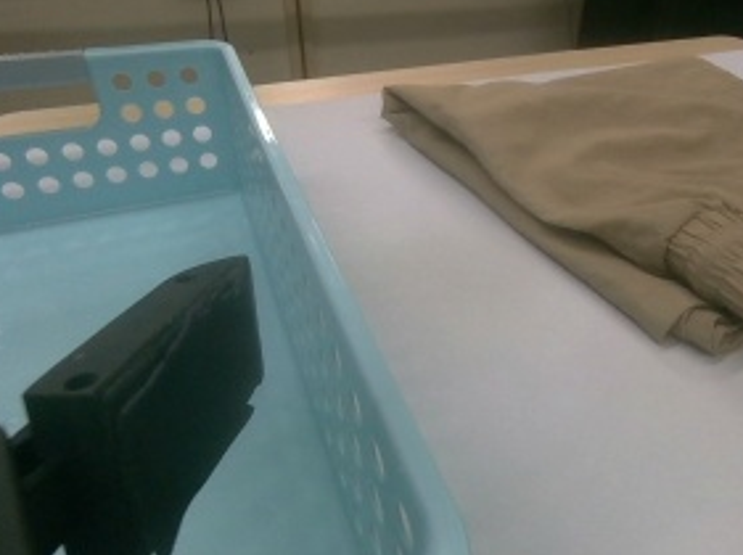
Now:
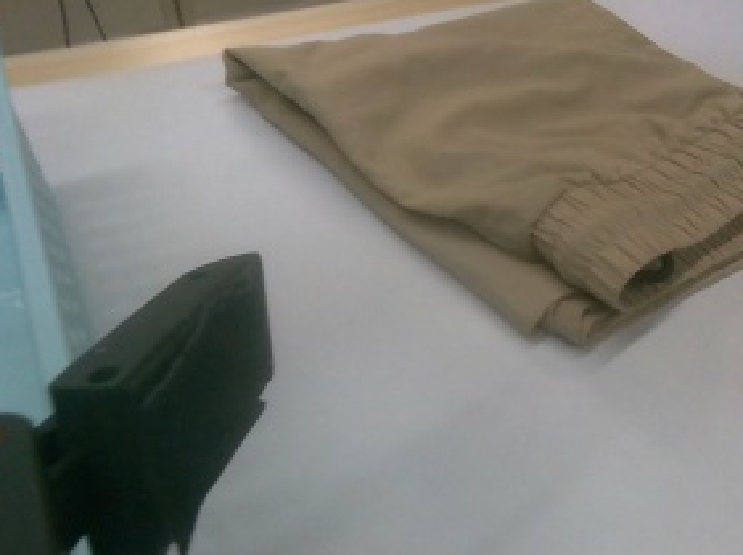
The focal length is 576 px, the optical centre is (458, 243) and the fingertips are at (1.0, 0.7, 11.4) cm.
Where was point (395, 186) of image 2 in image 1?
[535, 202]
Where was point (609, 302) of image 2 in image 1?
[742, 314]
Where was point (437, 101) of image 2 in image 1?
[572, 138]
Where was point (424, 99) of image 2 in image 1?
[560, 135]
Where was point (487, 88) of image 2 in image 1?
[617, 130]
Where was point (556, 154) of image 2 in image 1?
[686, 185]
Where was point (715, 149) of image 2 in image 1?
out of view
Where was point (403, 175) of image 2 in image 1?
[543, 195]
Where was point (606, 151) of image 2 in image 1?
[732, 190]
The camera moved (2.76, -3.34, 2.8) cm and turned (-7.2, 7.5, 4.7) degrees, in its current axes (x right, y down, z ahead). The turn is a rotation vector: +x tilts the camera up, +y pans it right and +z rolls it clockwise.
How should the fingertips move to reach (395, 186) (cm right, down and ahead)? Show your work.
Same point in image 1: (535, 202)
Lens distortion: small
Corrected for the turn = (535, 202) rotated by (7.2, -7.5, -4.7) degrees = (453, 126)
Shift in y = 126 − 186 = -60 px
Pixels from centre = 126 − 243 = -117 px
Depth = (focal length × move down − pixels from centre × move ahead) / shift = (576 × (-3.34) − (-117) × 2.8) / (-60) = (-1923.84 − (-327.6)) / (-60) = -1596.24 / (-60) = 26.6 cm
Right of the camera = (x − centre x) × depth / focal length = (395 − 458) × 26.6 / 576 = -2.9 cm
Down from the camera = (y − centre y) × depth / focal length = (186 − 243) × 26.6 / 576 = -2.6 cm
From the fingertips = (right, down, depth) − fingertips = (-2.9, -2.6, 26.6) − (1.0, 0.7, 11.4) = (-3.9, -3.3, 15.2) cm
Between the fingers? no
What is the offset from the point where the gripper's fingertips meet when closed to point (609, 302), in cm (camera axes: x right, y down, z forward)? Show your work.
Same point in image 1: (742, 314)
Lens distortion: small
Corrected for the turn = (742, 314) rotated by (7.2, -7.5, -4.7) degrees = (654, 220)
Shift in y = 220 − 302 = -82 px
Pixels from centre = 220 − 243 = -23 px
Depth = (focal length × move down − pixels from centre × move ahead) / shift = (576 × (-3.34) − (-23) × 2.8) / (-82) = (-1923.84 − (-64.4)) / (-82) = -1859.44 / (-82) = 22.7 cm
Right of the camera = (x − centre x) × depth / focal length = (609 − 458) × 22.7 / 576 = 6.0 cm
Down from the camera = (y − centre y) × depth / focal length = (302 − 243) × 22.7 / 576 = 2.3 cm
From the fingertips = (right, down, depth) − fingertips = (6.0, 2.3, 22.7) − (1.0, 0.7, 11.4) = (5.0, 1.6, 11.3) cm
Between the fingers? no
